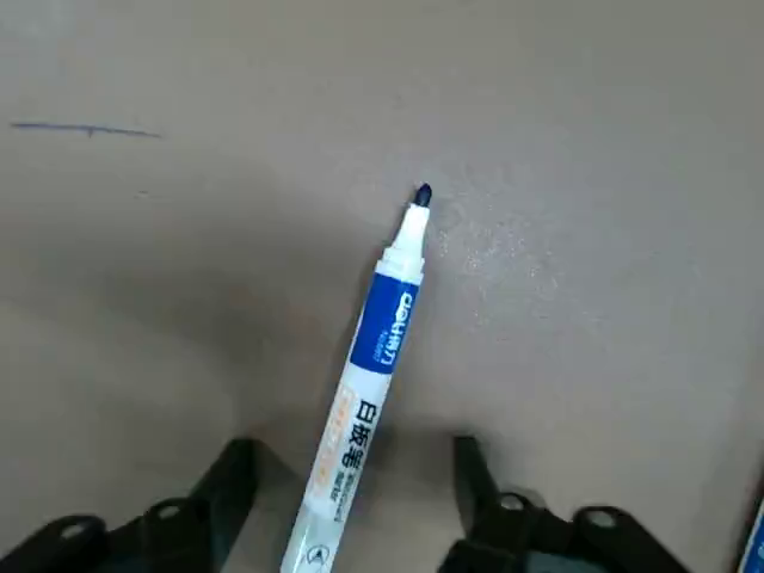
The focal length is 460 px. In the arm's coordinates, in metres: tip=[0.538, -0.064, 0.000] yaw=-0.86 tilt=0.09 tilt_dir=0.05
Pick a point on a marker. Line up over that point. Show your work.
Marker: at (383, 322)
Where the gripper would land: (358, 450)
Gap right in the picture: about 0.009 m
Gap up in the picture: about 0.045 m
Picture right, in the arm's axes = (cos(yaw), sin(yaw)) = (cos(-0.86), sin(-0.86)) = (0.652, -0.758)
Picture up, in the arm's axes = (-sin(yaw), cos(yaw)) = (0.758, 0.652)
Move = gap right * picture right + gap up * picture up = 0.009 * (0.652, -0.758) + 0.045 * (0.758, 0.652) = (0.040, 0.023) m
New position = tip + move = (0.538, -0.064) + (0.040, 0.023) = (0.578, -0.041) m
Distance to move = sqrt(0.040^2 + 0.023^2) = 0.046 m
Lined up already (within 0.02 m)? 0.046 >= 0.02, so no
